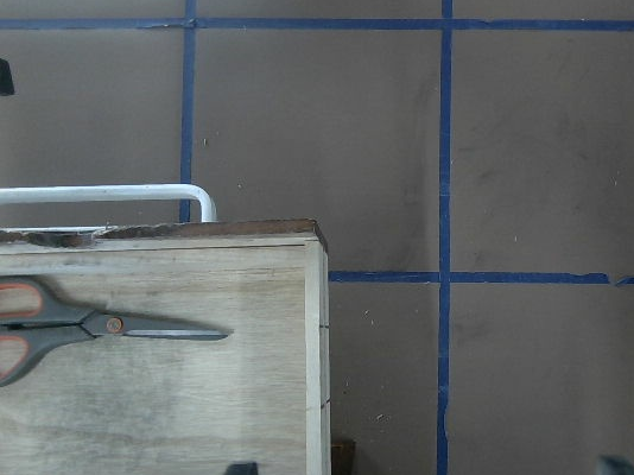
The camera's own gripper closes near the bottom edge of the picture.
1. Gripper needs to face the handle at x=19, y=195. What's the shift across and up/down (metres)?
0.267m left and 0.089m up
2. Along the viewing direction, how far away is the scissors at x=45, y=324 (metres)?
0.396m
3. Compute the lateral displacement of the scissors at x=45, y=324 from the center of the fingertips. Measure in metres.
0.256m left
